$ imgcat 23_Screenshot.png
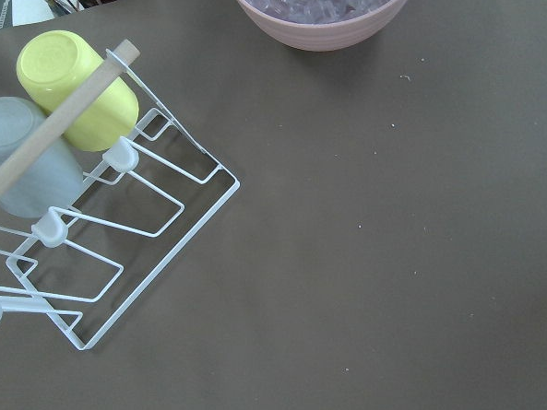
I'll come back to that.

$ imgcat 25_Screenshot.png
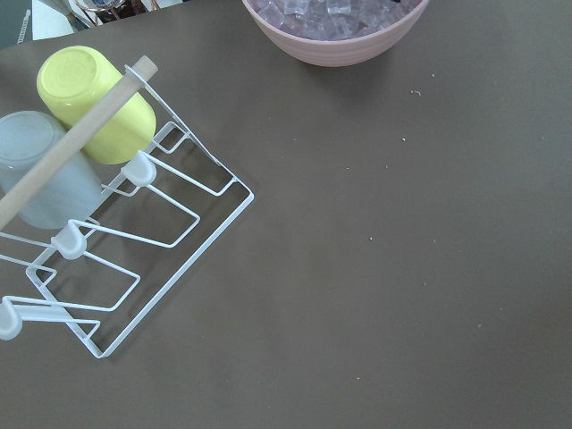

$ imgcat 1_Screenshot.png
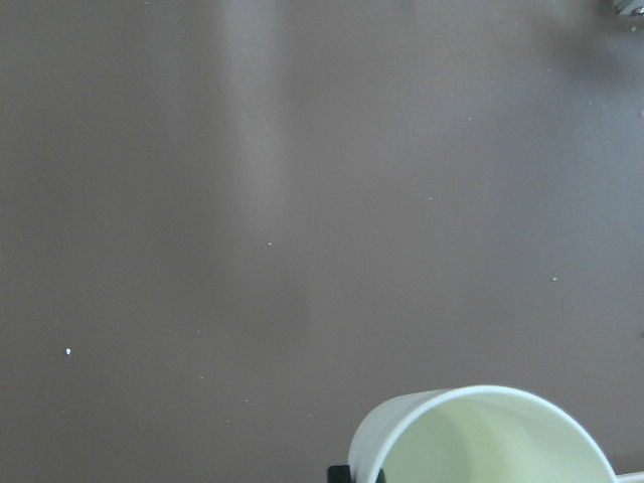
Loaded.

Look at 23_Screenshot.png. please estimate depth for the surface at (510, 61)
approximately 43.5 cm
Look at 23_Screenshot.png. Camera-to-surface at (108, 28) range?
approximately 51.6 cm
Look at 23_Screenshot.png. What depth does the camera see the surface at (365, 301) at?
approximately 40.0 cm
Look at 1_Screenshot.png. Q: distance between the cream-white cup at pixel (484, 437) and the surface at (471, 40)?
approximately 27.4 cm
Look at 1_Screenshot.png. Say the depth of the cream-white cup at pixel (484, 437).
approximately 21.3 cm
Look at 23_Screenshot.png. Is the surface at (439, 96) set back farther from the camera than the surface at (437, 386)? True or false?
true
